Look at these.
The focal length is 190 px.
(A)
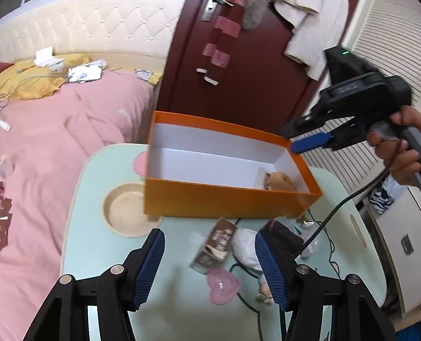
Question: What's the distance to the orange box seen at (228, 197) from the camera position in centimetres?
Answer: 19.9 cm

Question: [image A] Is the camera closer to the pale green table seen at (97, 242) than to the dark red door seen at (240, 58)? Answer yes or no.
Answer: yes

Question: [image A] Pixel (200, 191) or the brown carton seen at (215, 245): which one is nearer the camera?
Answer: the brown carton seen at (215, 245)

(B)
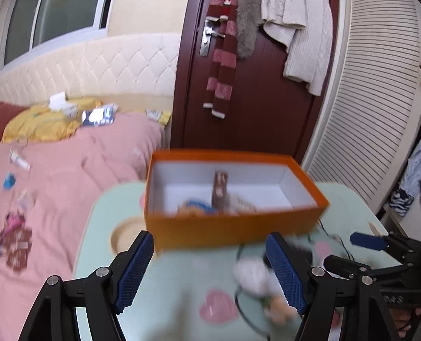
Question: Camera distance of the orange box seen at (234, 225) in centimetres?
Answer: 19.5 cm

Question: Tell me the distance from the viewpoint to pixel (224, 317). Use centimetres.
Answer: 14.5 cm

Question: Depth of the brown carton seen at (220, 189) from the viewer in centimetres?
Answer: 25.4 cm

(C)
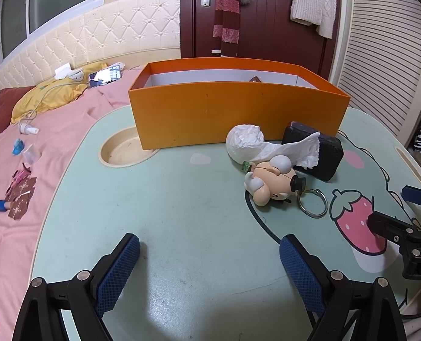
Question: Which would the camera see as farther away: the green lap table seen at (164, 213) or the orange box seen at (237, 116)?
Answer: the orange box

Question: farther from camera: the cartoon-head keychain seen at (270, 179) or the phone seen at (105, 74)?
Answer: the phone

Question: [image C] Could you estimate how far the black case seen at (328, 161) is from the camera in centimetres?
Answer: 14.3 cm

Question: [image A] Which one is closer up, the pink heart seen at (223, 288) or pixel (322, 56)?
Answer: the pink heart seen at (223, 288)

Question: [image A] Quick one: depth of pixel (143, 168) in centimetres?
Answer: 26.1 cm

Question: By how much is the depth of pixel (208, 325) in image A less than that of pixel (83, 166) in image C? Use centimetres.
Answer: 3.4 cm

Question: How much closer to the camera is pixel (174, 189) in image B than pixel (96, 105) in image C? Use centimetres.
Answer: 18.2 cm

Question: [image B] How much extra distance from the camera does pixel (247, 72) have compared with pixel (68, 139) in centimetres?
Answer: 22.5 cm

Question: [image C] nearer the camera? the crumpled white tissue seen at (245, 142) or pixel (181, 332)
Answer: pixel (181, 332)

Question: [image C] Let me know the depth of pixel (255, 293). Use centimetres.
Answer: 9.1 cm

